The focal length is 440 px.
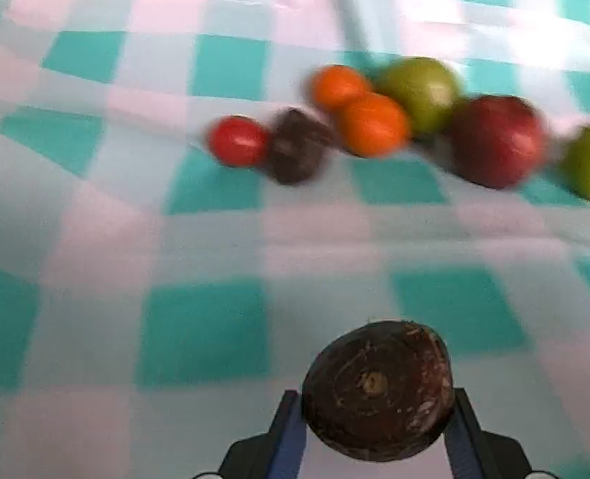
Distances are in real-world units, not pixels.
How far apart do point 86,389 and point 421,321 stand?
0.482ft

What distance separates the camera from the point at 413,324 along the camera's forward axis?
0.117 m

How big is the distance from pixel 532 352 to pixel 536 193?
5.92 inches

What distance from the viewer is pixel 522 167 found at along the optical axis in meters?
0.252

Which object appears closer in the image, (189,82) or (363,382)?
(363,382)

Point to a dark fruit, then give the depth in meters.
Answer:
(376, 390), 0.106 meters

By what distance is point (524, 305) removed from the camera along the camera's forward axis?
0.191 meters

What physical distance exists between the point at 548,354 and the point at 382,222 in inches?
4.52

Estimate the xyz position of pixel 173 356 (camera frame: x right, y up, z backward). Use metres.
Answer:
(-0.051, -0.046, -0.170)

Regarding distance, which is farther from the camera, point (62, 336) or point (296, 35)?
point (296, 35)

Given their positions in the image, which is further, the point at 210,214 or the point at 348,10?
the point at 348,10

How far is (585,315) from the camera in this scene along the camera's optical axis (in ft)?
0.602

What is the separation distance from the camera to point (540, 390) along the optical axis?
0.151 metres

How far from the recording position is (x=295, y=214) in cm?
24.7

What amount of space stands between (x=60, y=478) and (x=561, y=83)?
0.464 meters

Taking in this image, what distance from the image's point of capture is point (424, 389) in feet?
0.331

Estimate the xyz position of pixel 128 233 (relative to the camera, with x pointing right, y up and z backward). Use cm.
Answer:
(-9.3, 0.5, -23.0)

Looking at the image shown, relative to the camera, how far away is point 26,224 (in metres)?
0.187
